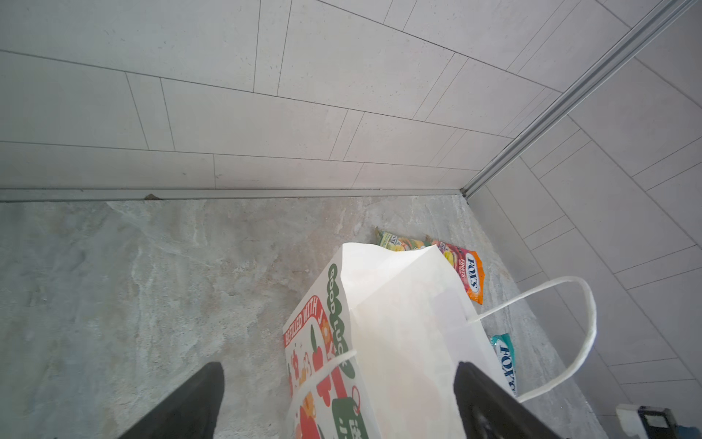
Question: Report the depth value at the spot at pixel (112,40).
a: 20 inches
b: 6 inches
c: 36 inches
d: 11 inches
Answer: d: 11 inches

Question: Compare the depth of the spot at pixel (317,93) and the spot at pixel (513,194); which is closer to the camera?
a: the spot at pixel (513,194)
b: the spot at pixel (317,93)
Answer: b: the spot at pixel (317,93)

Question: Looking at this photo, what's the depth of the spot at pixel (603,85)?
a: 11 inches
b: 22 inches
Answer: b: 22 inches

Question: How far is the spot at pixel (303,177) from where the picture was taken?
a: 13 inches
b: 23 inches
c: 7 inches
Answer: b: 23 inches

Question: Distance, the spot at pixel (317,93) to the spot at pixel (112,40)?
a: 38 inches
b: 20 inches
c: 73 inches
d: 10 inches
Answer: d: 10 inches

Question: Check whether the spot at pixel (451,175) lies at a greater depth than the spot at pixel (97,95).
a: No
b: Yes
Answer: b: Yes

